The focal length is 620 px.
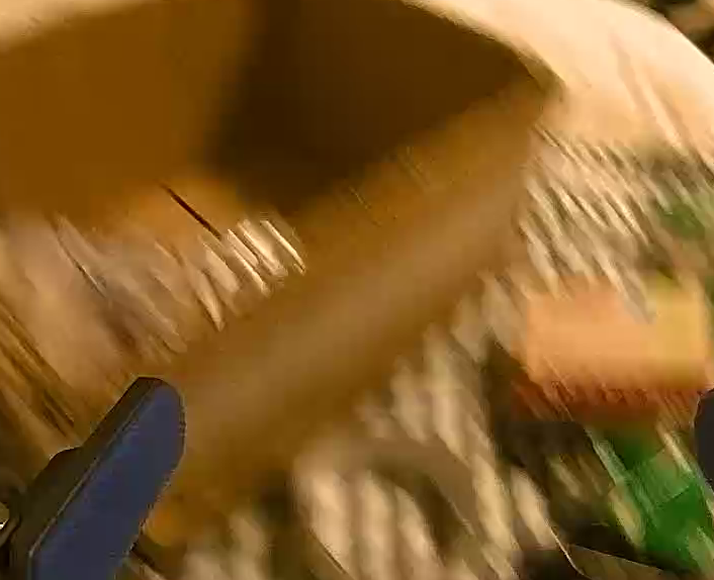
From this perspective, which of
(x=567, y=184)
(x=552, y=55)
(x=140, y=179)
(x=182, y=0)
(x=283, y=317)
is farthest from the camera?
(x=552, y=55)

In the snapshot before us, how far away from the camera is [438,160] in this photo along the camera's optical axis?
0.736ft

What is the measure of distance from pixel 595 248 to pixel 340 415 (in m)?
0.248

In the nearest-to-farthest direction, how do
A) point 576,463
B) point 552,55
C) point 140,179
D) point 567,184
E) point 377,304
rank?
point 377,304 → point 576,463 → point 140,179 → point 567,184 → point 552,55

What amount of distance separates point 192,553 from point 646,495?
19.2 cm

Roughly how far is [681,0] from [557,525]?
6.737 ft

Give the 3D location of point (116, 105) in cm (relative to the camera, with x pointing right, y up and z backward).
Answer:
(-15.0, 10.8, -35.1)

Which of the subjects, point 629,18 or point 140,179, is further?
point 629,18

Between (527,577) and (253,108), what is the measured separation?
13.81 inches

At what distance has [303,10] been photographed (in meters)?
0.382

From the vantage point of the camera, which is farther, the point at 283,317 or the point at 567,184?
the point at 567,184

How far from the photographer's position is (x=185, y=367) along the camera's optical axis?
0.161 m

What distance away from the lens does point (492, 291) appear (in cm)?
38.5

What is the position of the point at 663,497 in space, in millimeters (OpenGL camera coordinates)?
(121, -89, -223)

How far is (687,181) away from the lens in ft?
1.477

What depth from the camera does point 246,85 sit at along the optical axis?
418mm

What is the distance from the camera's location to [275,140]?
45.1 centimetres

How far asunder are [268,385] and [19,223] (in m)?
0.229

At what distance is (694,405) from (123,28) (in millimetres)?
373

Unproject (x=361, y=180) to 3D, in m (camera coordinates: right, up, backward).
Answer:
(0.003, 0.073, -0.413)

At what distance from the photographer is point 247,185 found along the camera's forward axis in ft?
1.387

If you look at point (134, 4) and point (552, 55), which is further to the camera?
point (552, 55)

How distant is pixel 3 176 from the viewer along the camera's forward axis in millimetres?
313
